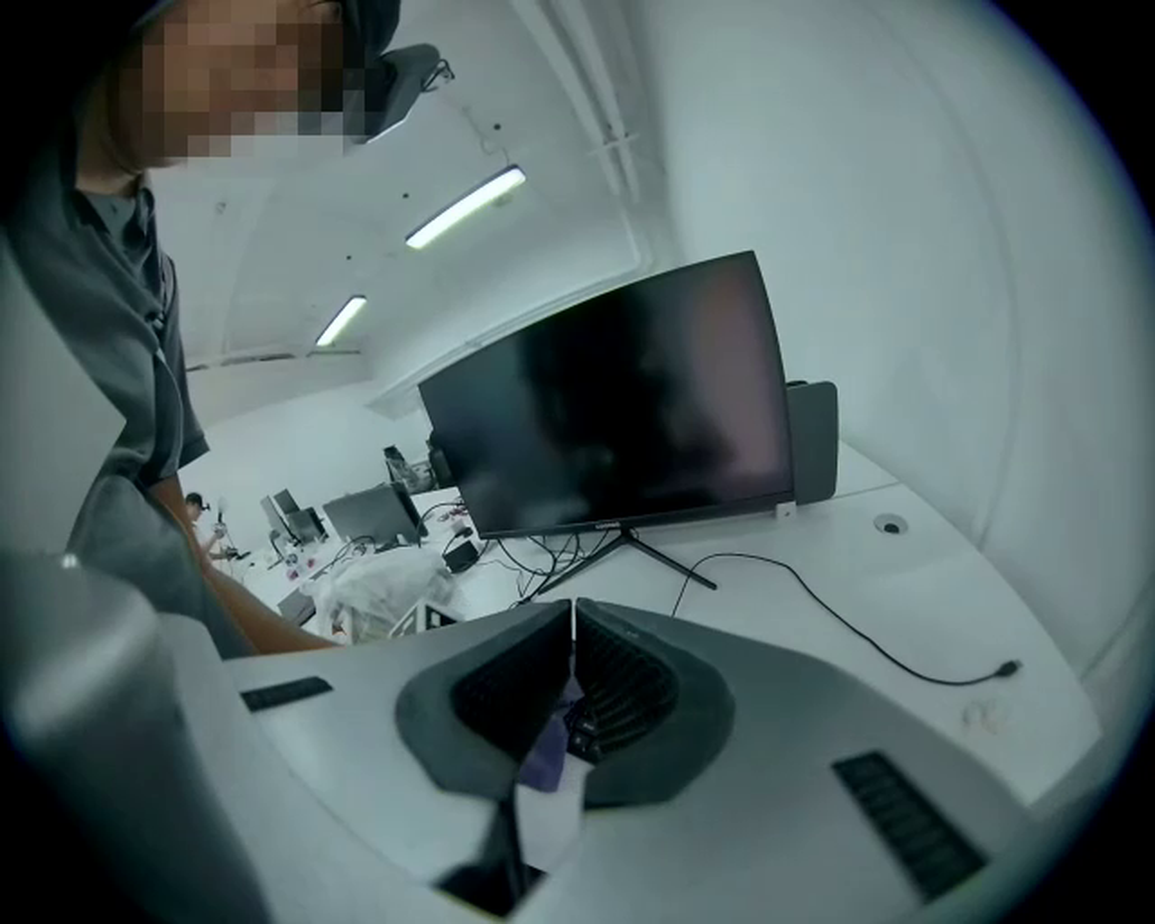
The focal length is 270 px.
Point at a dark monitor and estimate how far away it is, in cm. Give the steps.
Location: (614, 406)
Edge pixels: (584, 304), (637, 523)
Span in pixels = √((637 − 584)² + (523 − 304)²) = 225 px
Real span ≈ 35.4 cm
Distance from the camera = focal length × real span / span in pixels = 270 × 35.4 / 225 = 42.5 cm
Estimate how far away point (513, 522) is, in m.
0.535
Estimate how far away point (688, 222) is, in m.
1.697
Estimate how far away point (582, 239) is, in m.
2.347
